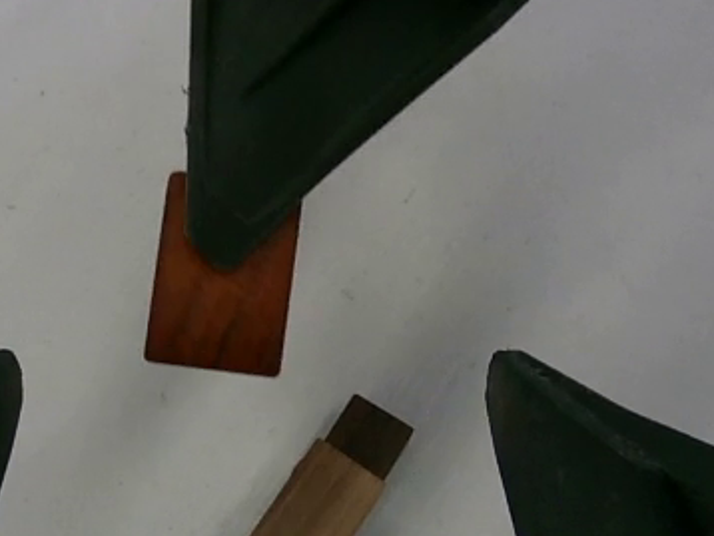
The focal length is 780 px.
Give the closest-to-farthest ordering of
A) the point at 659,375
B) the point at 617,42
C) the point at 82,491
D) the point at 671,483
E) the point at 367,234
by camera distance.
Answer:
the point at 671,483
the point at 82,491
the point at 659,375
the point at 367,234
the point at 617,42

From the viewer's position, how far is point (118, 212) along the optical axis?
416 millimetres

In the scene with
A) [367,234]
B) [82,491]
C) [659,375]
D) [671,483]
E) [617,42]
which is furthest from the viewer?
[617,42]

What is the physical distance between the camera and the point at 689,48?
471 mm

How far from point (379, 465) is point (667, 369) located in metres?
0.15

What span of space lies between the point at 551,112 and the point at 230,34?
1.041ft

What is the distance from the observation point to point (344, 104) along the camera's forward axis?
0.17 m

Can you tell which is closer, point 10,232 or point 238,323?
point 238,323

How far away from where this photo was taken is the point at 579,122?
448 millimetres

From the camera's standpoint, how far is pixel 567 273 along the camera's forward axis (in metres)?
0.41

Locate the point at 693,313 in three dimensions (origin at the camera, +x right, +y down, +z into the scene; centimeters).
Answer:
(16.5, 2.3, 39.9)

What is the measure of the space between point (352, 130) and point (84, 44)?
0.36 meters

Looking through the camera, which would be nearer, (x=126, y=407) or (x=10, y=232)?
(x=126, y=407)

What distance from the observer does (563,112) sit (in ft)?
1.48

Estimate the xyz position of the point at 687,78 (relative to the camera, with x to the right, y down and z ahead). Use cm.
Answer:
(18.7, -10.8, 46.1)

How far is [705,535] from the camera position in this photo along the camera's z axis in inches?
2.99

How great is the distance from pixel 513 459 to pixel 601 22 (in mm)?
402

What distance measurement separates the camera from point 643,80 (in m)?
0.46

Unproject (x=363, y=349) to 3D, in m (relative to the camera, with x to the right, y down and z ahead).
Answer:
(0.003, 0.040, 0.385)

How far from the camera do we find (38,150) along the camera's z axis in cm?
43.3

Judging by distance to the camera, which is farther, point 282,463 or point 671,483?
point 282,463

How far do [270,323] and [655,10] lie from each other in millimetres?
394

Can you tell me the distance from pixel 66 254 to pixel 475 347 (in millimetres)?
218
